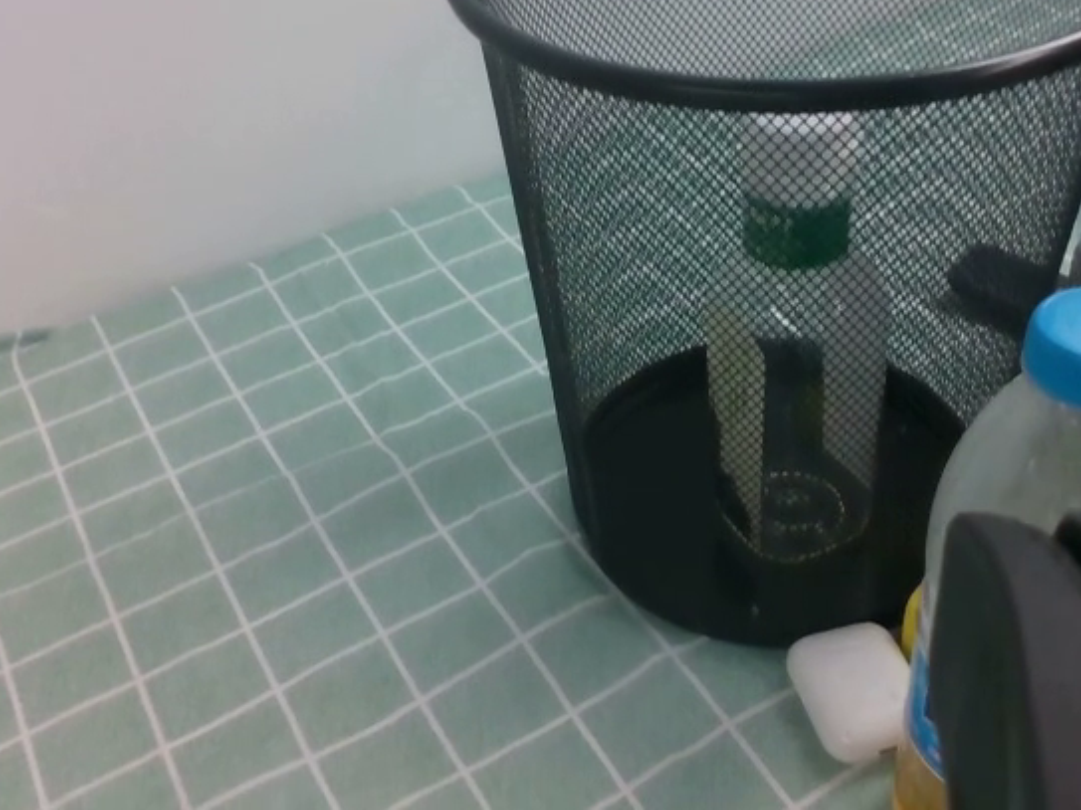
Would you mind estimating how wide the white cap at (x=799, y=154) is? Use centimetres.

Around 3.3 cm, I'd say.

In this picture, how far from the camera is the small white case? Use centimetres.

Around 45.2 cm.

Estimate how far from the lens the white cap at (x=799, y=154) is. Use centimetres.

Roughly 33.9 cm from the viewpoint.

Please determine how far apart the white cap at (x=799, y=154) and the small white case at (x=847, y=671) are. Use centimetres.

I get 21.3 cm.

